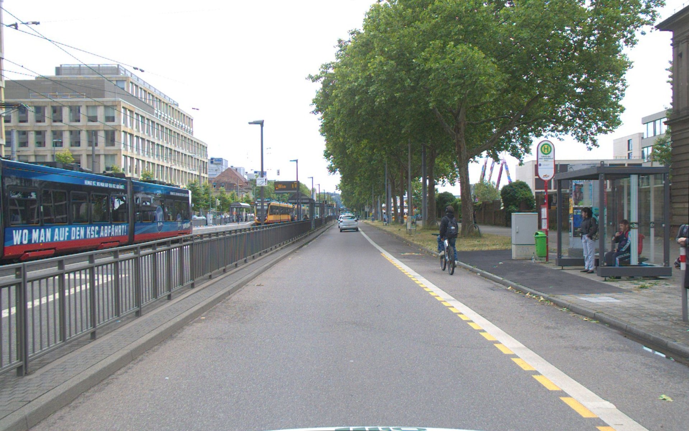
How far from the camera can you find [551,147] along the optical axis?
1764 cm

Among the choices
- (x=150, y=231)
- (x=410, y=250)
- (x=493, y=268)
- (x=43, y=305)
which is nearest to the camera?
(x=43, y=305)

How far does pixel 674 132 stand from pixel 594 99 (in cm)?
586

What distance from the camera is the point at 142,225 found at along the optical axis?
30.2 meters

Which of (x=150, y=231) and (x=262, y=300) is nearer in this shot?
(x=262, y=300)

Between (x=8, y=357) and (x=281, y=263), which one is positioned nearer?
(x=8, y=357)

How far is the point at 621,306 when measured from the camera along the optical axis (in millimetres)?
9662

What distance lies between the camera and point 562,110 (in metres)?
35.0

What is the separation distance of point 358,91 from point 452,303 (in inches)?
731

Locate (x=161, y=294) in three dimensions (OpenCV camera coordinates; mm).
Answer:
(-2944, 1224, 9041)

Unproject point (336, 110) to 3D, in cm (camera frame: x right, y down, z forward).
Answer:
(-84, -578, 3450)

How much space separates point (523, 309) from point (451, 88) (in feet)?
50.0

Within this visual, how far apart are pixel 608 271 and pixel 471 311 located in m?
4.92

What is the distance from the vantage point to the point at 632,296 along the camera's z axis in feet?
35.4

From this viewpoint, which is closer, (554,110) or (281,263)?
(281,263)

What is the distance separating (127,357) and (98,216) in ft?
69.6

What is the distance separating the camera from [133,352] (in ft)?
20.1

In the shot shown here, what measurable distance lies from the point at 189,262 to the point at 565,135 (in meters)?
32.5

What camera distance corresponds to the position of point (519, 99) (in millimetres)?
32919

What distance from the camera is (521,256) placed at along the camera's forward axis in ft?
62.0

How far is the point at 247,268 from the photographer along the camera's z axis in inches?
621

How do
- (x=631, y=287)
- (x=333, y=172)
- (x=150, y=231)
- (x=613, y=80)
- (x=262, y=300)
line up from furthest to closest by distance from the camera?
(x=333, y=172) > (x=613, y=80) > (x=150, y=231) > (x=631, y=287) > (x=262, y=300)

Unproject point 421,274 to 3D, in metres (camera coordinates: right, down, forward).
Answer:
(2.00, 1.67, 16.24)
